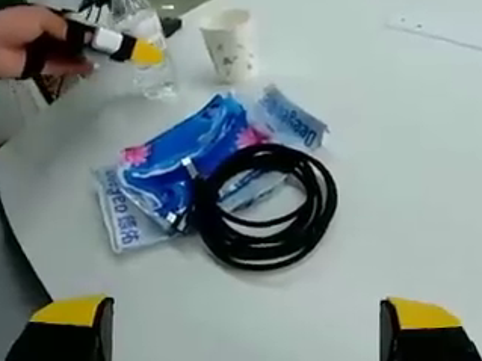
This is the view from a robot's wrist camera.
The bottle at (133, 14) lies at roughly 13.6 inches from the camera.
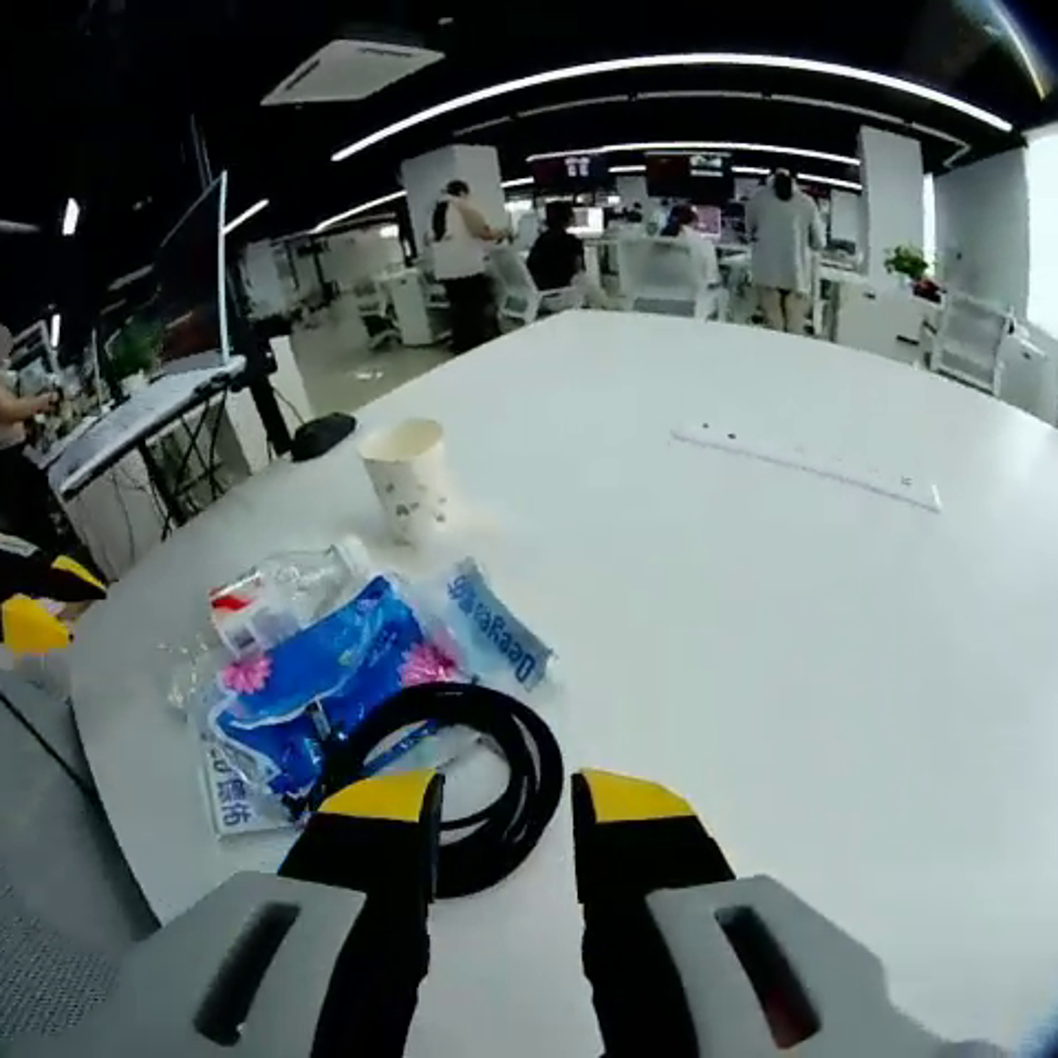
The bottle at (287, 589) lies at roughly 10.6 inches from the camera.
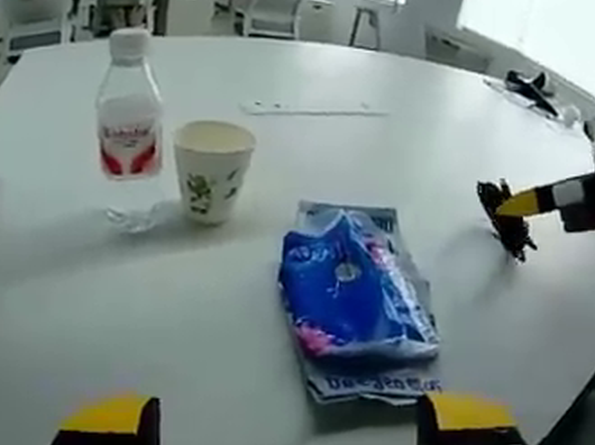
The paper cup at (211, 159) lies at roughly 11.9 inches from the camera.
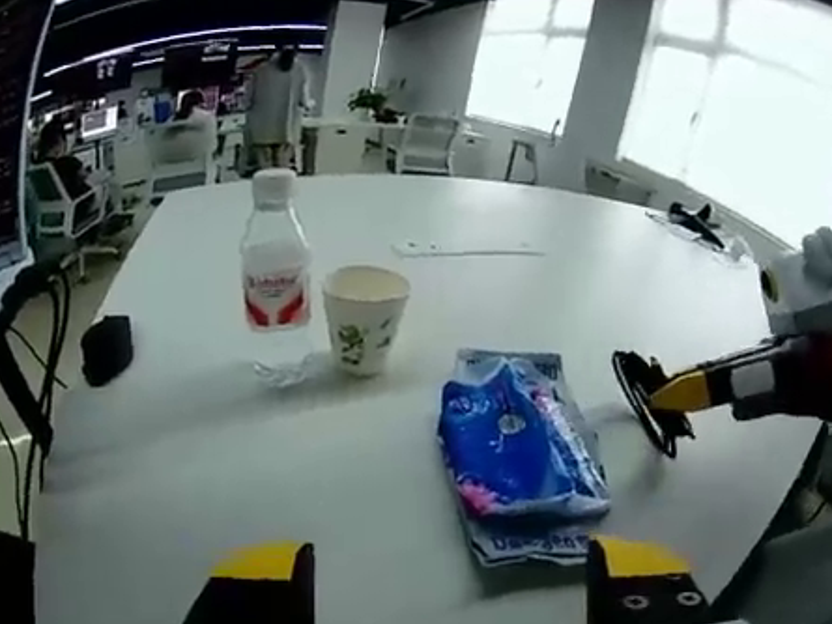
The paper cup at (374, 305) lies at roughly 11.7 inches from the camera.
